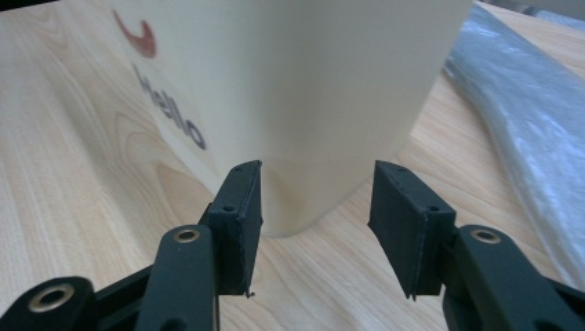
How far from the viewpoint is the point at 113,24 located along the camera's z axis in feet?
1.100

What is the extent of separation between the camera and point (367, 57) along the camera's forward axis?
3.68 inches

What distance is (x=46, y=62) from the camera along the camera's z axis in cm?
27.8

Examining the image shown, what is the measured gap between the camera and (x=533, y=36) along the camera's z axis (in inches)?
13.28

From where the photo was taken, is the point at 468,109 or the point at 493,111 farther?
the point at 468,109

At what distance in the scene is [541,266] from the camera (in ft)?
0.500

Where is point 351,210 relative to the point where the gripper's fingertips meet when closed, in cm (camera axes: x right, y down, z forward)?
(2.6, 2.0, 6.1)

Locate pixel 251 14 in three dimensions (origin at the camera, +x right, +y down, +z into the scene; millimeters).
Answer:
(-8, -32, 63)

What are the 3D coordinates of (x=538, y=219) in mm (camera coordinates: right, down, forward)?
(127, 28, 153)

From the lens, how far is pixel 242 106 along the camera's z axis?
0.084m

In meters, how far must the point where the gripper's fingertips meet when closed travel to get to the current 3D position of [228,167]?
0.038

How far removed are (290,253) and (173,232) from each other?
0.312 ft

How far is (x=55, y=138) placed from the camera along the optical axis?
0.209 metres

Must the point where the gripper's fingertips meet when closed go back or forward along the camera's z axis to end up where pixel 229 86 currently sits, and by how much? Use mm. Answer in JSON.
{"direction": "back", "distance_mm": 32}

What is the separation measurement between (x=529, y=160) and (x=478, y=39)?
0.187 metres

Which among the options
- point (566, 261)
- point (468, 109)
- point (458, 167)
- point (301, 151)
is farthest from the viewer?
point (468, 109)

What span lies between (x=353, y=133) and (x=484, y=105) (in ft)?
0.477

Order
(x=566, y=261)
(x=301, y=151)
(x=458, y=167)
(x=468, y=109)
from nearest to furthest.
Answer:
(x=301, y=151) < (x=566, y=261) < (x=458, y=167) < (x=468, y=109)

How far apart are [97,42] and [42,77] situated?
7.1 centimetres

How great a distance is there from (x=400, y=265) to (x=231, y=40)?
0.072m

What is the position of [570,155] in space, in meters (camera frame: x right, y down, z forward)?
(0.173, -0.006, 0.185)

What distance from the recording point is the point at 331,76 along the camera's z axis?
0.316 feet

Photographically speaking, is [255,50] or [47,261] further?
[47,261]

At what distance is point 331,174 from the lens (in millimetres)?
142

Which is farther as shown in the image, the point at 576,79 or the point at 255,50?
the point at 576,79

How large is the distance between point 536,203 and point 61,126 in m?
0.308

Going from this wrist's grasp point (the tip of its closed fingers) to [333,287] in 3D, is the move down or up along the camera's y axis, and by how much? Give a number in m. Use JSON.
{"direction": "down", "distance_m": 0.052}
